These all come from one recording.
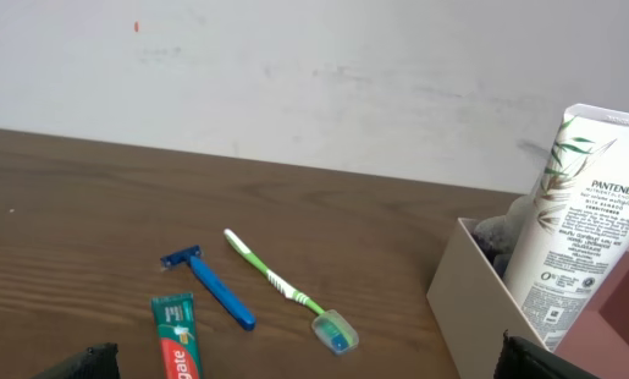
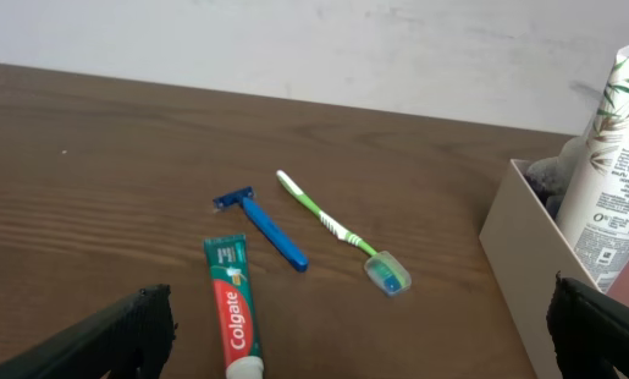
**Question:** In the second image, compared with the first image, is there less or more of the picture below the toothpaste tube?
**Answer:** more

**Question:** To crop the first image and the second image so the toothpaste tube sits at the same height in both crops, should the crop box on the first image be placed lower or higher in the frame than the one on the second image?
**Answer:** lower

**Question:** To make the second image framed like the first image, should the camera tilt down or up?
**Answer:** up

